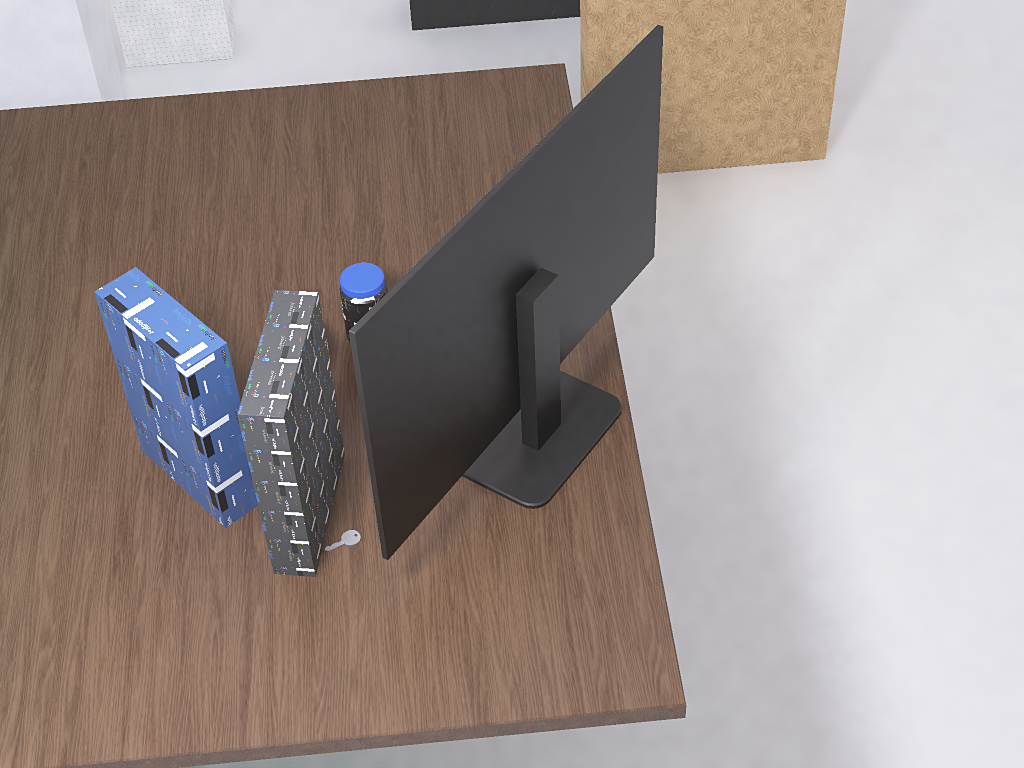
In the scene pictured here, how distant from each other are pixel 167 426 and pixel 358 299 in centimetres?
33.1

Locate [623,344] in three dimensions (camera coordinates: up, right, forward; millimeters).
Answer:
(77, 218, 3281)

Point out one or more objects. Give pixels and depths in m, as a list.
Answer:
- monitor (513, 314): 2.006 m

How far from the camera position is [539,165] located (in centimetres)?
190.6

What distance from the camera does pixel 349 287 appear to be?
2.246 meters

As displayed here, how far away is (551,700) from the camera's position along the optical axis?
1929 millimetres

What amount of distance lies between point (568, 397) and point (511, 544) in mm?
248

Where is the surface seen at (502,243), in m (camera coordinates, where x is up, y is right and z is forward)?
(0.160, -0.011, 1.905)

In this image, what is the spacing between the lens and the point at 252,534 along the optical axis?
2.109 metres

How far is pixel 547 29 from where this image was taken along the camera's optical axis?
4.001 m

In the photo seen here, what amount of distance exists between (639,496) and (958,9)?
232.3 centimetres

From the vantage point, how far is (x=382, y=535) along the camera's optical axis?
194.9cm

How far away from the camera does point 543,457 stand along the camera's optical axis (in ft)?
7.106

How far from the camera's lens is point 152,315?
196.2 centimetres

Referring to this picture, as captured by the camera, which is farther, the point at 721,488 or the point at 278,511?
the point at 721,488

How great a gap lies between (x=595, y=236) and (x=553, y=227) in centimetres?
13.0

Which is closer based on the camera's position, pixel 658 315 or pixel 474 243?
pixel 474 243

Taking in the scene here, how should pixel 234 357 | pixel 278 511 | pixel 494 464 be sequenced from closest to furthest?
1. pixel 278 511
2. pixel 494 464
3. pixel 234 357
